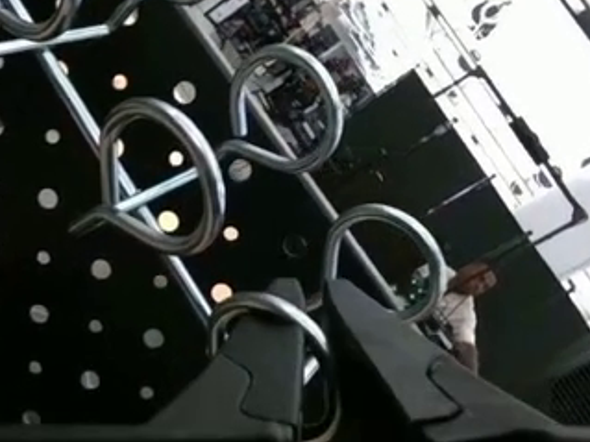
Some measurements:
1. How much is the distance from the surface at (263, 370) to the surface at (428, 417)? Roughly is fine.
2 centimeters
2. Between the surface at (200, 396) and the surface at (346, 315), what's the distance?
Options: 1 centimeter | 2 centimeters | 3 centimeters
3 centimeters
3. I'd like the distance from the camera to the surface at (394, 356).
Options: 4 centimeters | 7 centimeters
7 centimeters
